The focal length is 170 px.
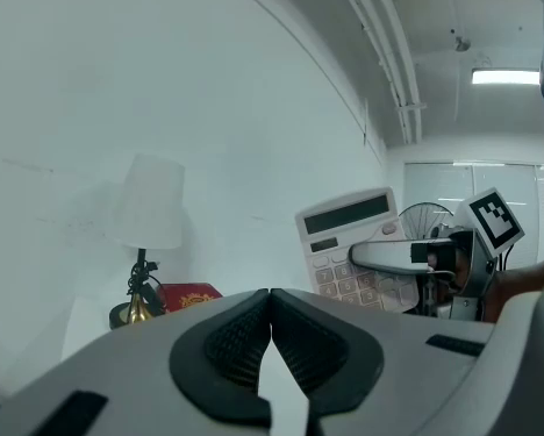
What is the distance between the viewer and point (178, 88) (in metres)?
0.416

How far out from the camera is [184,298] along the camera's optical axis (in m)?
0.429

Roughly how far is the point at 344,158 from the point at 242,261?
1.102 meters

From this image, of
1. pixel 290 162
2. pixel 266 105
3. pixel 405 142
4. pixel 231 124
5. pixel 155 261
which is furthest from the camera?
pixel 405 142

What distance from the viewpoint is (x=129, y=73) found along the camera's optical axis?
1.003ft

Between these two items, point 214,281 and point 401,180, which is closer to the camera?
point 214,281

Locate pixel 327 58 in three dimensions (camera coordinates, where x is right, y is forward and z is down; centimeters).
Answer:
(44.5, 103.9, -123.4)

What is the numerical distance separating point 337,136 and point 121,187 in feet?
4.256

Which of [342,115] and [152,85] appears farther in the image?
[342,115]

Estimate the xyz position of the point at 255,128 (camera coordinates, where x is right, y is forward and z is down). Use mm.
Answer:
(-66, 649, -359)

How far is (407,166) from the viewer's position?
2.432 metres

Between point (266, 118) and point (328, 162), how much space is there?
1.849 ft

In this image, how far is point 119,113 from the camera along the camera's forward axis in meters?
0.318

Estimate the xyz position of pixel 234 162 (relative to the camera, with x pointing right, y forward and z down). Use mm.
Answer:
(-135, 600, -200)

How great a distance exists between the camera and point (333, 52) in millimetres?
1122

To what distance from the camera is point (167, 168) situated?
0.299 m

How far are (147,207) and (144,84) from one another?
15.20 inches

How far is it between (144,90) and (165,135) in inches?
5.85

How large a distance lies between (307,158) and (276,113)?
0.993 feet

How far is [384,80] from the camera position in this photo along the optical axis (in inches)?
71.61

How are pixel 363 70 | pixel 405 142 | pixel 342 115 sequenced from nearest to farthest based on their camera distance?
pixel 342 115 → pixel 363 70 → pixel 405 142

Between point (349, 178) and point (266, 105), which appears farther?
point (349, 178)

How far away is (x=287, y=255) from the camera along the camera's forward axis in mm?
866
